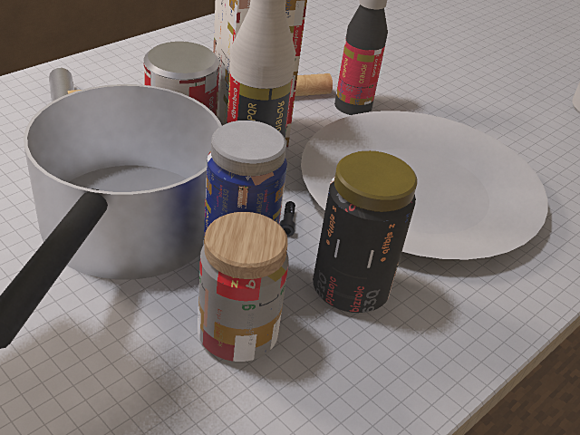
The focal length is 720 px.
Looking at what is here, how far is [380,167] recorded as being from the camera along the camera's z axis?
22.14 inches

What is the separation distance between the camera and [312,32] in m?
1.027

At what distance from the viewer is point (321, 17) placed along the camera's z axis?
3.505 feet

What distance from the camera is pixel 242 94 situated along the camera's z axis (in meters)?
0.669

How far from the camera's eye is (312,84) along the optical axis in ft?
2.855

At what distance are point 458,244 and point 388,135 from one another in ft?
0.610

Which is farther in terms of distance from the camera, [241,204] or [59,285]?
[59,285]

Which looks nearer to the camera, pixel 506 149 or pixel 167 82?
pixel 167 82

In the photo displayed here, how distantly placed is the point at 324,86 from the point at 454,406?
17.72 inches

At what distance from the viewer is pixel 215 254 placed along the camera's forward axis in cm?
49.9

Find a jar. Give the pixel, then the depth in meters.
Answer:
(242,285), 0.503 meters

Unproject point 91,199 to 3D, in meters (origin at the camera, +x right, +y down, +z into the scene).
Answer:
(-0.151, -0.013, 0.541)

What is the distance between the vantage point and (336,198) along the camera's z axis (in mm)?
556

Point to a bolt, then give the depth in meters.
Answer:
(288, 218), 0.682 meters

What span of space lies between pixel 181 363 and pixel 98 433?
8.3cm

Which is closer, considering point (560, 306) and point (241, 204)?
point (241, 204)

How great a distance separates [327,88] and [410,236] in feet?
0.875

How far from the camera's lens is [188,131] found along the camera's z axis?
693mm

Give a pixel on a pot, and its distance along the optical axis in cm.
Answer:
[111, 159], 72.3 cm

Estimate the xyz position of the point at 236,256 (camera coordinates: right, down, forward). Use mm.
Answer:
(-37, 27, 498)
